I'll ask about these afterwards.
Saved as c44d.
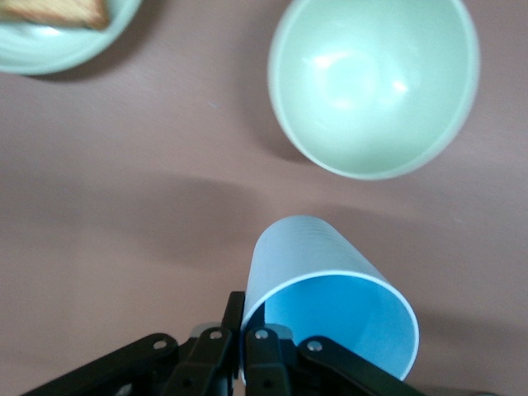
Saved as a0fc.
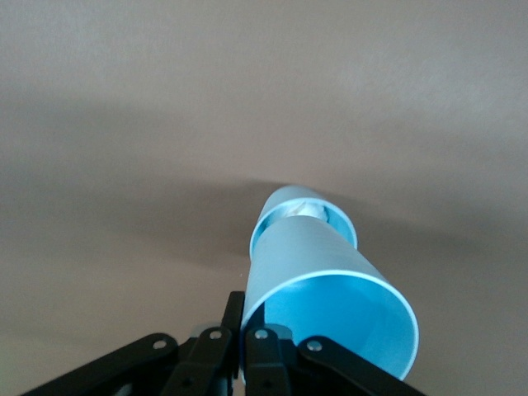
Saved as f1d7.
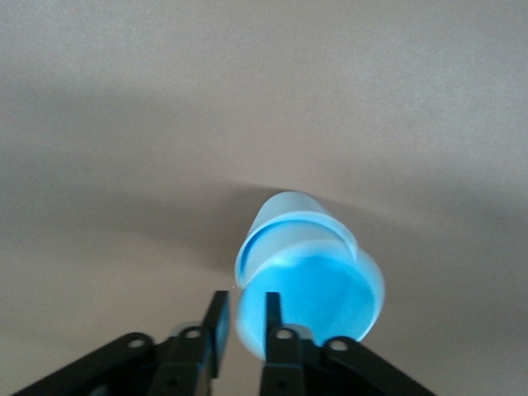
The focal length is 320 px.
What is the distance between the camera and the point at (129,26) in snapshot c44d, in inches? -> 9.5 in
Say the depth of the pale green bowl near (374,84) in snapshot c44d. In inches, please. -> 10.0 in
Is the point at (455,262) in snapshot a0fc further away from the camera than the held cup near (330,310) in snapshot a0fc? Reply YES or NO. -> YES
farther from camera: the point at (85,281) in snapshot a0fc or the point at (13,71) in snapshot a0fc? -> the point at (85,281) in snapshot a0fc
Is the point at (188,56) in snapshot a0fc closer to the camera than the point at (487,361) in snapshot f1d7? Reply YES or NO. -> YES
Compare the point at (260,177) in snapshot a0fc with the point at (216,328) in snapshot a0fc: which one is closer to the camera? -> the point at (216,328) in snapshot a0fc
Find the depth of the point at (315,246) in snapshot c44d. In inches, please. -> 6.2 in
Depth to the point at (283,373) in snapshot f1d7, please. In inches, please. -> 3.5 in
